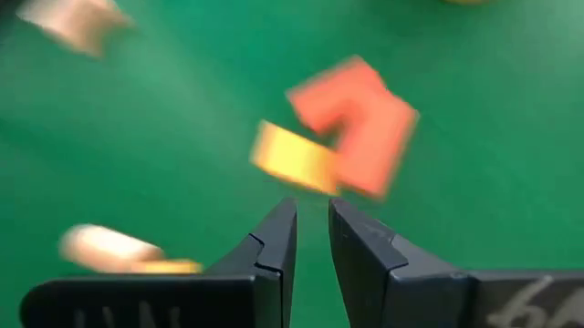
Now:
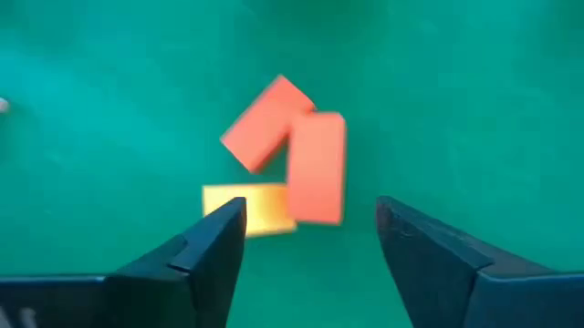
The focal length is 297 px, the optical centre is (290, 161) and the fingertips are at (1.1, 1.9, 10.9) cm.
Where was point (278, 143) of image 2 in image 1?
[334, 117]
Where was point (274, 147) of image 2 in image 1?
[329, 119]
